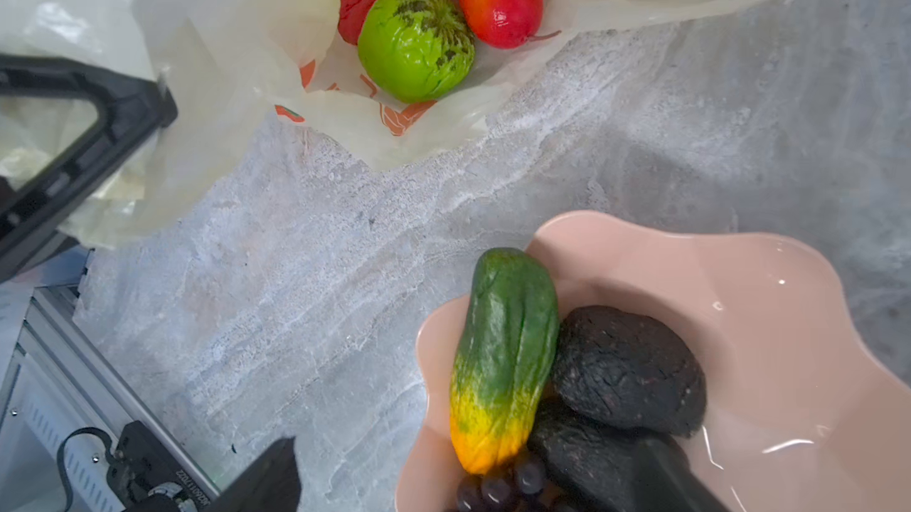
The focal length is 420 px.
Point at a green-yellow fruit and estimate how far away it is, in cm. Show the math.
Position in the image: (416, 38)
Edge pixels: (368, 74), (460, 13)
Apparent size = √((460 - 368)² + (74 - 13)²) = 110 px
Actual size ≈ 6.8 cm
Distance from the camera = focal length · actual size / apparent size = 420 · 6.8 / 110 = 26.0 cm
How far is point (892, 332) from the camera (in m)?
0.216
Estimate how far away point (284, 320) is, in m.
0.359
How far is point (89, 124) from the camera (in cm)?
11.7
